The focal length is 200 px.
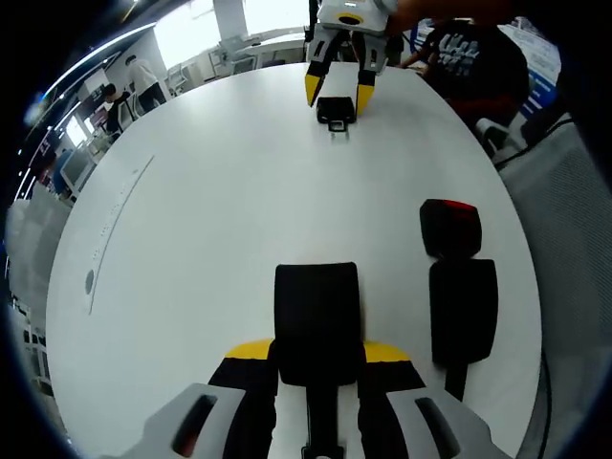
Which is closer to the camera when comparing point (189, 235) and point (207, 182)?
point (189, 235)

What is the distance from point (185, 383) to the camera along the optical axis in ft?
0.363

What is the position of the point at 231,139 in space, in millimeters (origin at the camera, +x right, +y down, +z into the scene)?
(-116, -142, 233)

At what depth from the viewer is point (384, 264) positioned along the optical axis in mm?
147

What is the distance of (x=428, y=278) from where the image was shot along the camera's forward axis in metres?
0.139

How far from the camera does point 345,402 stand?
10.6cm

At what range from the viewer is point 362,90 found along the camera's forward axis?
0.645ft

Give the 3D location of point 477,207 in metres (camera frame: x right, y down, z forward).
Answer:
(0.170, -0.037, 0.163)

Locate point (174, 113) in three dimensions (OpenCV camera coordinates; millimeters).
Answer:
(-365, -333, 343)

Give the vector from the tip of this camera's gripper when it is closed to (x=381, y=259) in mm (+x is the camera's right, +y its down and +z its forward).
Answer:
(45, -46, 33)

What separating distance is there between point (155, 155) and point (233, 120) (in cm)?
16.3

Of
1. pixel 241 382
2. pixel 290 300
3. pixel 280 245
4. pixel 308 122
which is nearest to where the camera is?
pixel 241 382

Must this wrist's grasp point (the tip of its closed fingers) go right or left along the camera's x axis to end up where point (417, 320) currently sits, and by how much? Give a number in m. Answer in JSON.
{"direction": "right", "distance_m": 0.069}

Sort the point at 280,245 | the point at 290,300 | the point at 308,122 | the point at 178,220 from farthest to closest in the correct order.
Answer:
1. the point at 308,122
2. the point at 178,220
3. the point at 280,245
4. the point at 290,300

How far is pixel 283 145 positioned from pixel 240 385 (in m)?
0.228

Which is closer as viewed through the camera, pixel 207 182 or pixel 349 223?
pixel 349 223

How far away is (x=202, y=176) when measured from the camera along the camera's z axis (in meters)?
0.205

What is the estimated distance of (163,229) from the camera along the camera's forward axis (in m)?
0.176

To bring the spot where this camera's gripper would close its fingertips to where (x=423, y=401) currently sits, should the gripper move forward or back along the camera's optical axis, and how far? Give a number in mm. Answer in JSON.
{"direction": "back", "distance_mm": 70}

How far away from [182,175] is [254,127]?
11.9cm

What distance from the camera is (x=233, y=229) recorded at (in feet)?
0.552

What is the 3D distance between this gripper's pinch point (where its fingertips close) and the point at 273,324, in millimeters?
38

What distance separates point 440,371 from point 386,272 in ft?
0.298

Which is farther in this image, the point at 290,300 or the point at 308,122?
the point at 308,122

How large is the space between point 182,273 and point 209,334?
6.2 centimetres

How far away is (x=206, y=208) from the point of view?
7.15 inches

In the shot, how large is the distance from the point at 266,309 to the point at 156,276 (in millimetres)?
125
